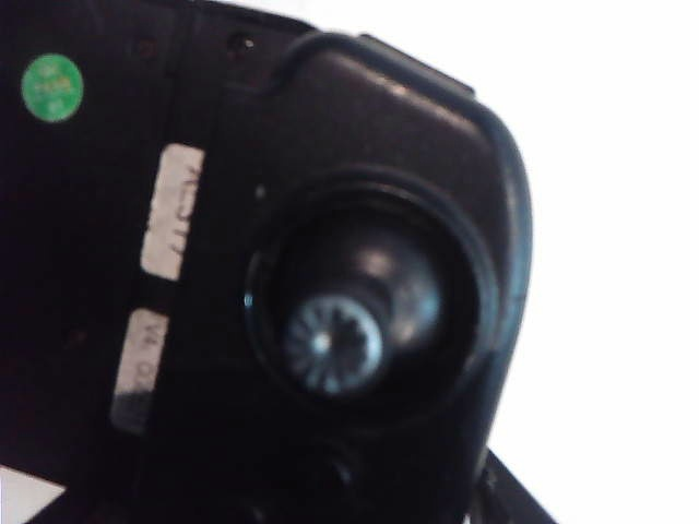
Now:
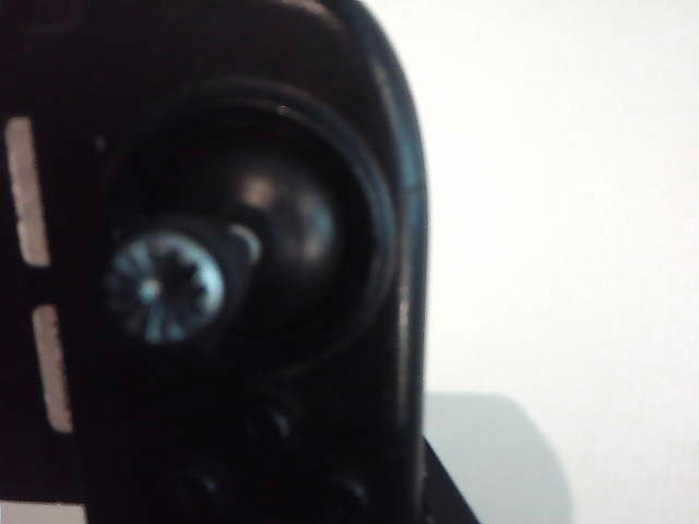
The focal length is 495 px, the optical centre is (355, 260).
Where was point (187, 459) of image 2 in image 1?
on the gripper
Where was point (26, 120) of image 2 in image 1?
moved
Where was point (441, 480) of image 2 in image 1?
on the gripper
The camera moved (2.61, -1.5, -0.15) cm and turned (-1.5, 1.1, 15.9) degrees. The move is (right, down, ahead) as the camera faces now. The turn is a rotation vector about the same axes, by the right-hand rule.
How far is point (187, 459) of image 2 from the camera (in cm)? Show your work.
In image 1: it moves with the camera, so can't triangulate
Depth by eye ~ 6.1 cm
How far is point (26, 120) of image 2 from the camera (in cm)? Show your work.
In image 1: it moved, so can't triangulate
Depth by eye ~ 6.2 cm
